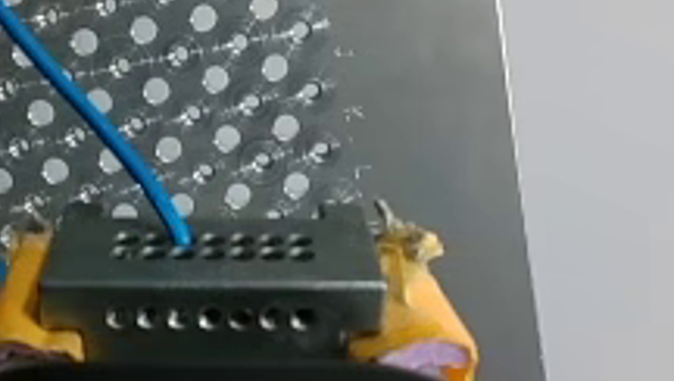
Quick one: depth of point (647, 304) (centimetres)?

34.7 cm

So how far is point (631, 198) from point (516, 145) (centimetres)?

4.4 cm

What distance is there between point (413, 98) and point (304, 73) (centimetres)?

3.7 cm

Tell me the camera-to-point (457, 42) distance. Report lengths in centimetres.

31.1 cm

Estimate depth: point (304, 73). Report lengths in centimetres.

31.0 cm

